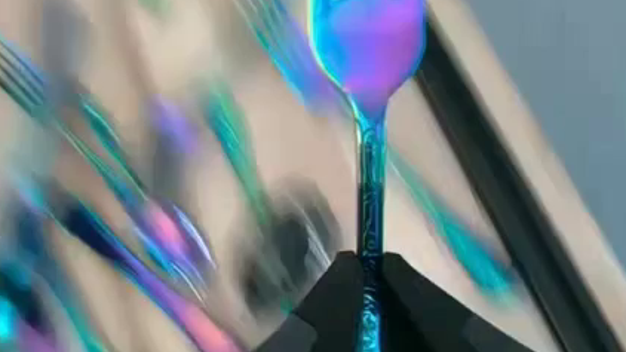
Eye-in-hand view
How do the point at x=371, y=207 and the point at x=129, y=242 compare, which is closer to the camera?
point at x=371, y=207

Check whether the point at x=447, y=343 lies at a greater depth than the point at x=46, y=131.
No

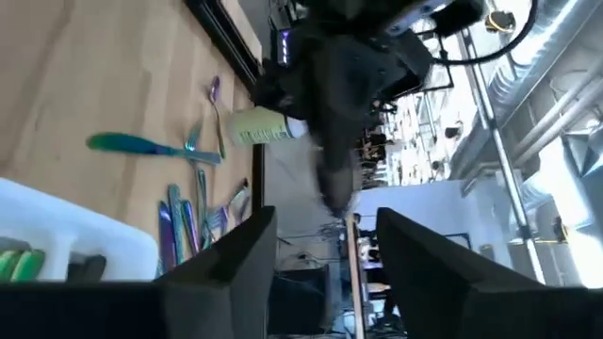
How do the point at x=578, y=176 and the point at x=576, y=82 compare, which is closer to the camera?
point at x=578, y=176

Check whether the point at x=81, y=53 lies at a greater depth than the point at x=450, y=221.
No

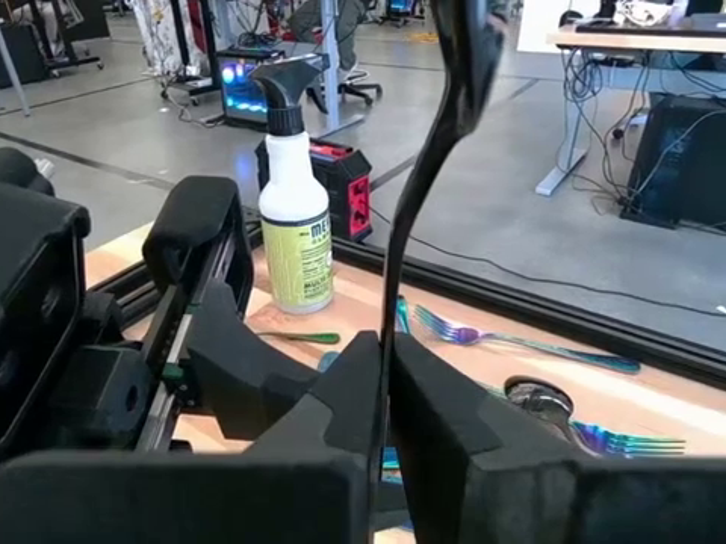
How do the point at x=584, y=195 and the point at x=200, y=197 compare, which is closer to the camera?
point at x=200, y=197

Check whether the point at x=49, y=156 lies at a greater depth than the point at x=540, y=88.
No

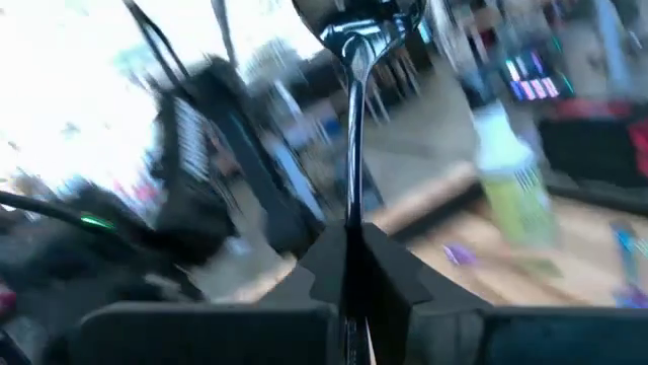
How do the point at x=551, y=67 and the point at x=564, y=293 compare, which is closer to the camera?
point at x=564, y=293

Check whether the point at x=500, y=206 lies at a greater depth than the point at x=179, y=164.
Yes

